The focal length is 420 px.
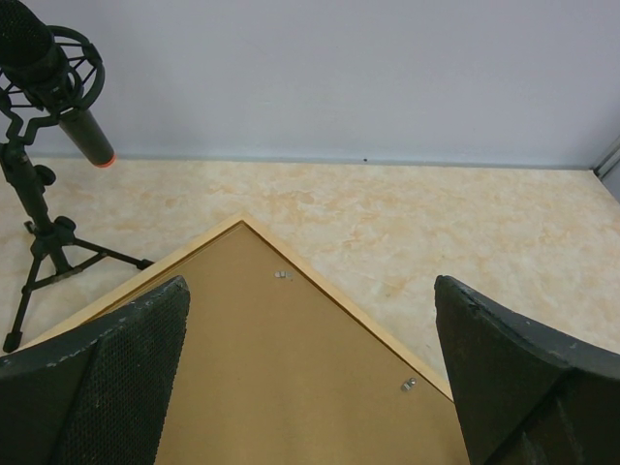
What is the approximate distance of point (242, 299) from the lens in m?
0.514

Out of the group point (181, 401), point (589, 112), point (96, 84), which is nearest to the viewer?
point (96, 84)

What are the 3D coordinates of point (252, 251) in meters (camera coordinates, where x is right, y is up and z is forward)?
(-0.077, -0.025, 0.563)

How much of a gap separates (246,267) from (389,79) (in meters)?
0.368

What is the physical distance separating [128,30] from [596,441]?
61.2cm

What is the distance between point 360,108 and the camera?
0.684m

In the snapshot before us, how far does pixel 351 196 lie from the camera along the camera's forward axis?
2.237 feet

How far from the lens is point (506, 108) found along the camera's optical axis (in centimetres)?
73.9

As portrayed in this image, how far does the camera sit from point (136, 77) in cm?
57.8

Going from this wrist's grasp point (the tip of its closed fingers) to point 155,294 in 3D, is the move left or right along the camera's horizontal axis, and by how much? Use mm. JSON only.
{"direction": "left", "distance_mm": 46}

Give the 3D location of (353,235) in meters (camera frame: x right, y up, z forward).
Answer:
(0.064, -0.005, 0.626)

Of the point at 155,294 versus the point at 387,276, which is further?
the point at 387,276

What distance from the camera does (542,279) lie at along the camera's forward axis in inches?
25.43

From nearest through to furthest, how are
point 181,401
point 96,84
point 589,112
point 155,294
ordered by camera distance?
1. point 155,294
2. point 96,84
3. point 181,401
4. point 589,112

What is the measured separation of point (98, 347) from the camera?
85 millimetres

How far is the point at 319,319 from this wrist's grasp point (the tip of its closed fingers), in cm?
37.8

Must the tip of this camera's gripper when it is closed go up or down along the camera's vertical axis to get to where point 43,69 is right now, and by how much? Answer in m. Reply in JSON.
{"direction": "up", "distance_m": 0.153}

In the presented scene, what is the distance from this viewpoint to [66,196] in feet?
1.886

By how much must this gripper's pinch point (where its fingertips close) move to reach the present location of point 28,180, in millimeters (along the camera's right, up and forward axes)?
(-251, 65, 220)

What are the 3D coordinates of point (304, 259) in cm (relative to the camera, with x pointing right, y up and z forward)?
(-0.8, -3.7, 58.1)

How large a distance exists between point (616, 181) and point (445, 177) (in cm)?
43.0

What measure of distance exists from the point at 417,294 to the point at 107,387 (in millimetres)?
532

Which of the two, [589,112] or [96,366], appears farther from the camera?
[589,112]

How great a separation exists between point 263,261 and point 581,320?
475 millimetres

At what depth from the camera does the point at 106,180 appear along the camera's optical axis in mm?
605

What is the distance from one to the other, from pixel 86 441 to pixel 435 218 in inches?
25.94

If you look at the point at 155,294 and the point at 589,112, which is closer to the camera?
the point at 155,294
